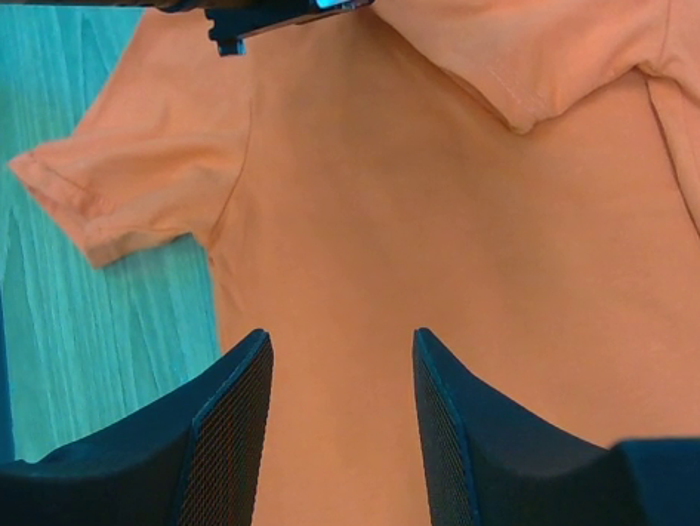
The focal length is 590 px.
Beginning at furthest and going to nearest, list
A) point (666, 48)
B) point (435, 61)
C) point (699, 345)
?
point (435, 61) → point (666, 48) → point (699, 345)

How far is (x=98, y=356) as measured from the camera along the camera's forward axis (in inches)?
14.70

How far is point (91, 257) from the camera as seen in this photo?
0.363 m

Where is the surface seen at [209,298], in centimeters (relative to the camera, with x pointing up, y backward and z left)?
(-2.1, -35.3, 8.4)

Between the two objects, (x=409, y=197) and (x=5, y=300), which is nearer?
(x=409, y=197)

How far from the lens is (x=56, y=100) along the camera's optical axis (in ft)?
1.431

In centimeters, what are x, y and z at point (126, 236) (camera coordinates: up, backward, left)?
(1.6, -35.2, 13.4)

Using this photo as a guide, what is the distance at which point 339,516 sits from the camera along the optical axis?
29.6 centimetres

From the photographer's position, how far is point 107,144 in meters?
0.387

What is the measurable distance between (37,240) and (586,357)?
0.365m

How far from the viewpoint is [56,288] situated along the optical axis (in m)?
0.397

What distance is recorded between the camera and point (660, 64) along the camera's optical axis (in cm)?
27.7

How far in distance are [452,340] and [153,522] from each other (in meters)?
0.243

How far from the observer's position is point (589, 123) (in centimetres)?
29.3

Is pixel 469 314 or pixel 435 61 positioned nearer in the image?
pixel 469 314

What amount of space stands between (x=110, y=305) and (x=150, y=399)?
6.9cm

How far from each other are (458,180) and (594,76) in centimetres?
8.4

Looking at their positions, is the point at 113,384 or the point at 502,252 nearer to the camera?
the point at 502,252

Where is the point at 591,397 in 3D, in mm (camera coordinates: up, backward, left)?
(-62, -267, -112)

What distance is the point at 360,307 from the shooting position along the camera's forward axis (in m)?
0.316

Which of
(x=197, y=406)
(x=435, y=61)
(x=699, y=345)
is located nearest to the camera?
(x=197, y=406)

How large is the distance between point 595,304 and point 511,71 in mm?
122

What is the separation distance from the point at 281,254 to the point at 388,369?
9.1cm
